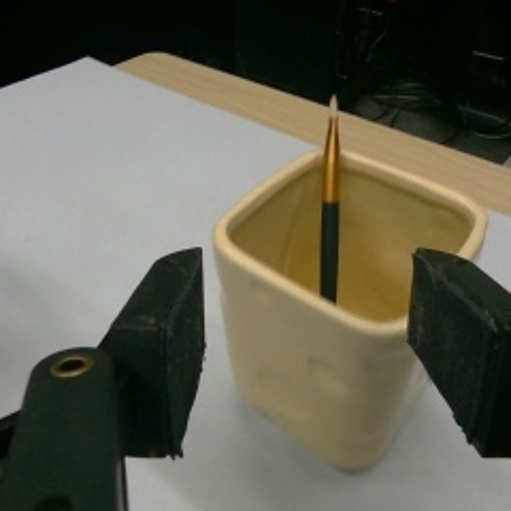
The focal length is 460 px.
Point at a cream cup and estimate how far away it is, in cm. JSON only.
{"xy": [345, 320], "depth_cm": 13.6}
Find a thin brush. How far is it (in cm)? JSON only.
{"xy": [331, 203], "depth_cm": 19.7}
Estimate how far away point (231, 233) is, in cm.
16.9
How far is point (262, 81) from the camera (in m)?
1.70
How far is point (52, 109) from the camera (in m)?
0.47
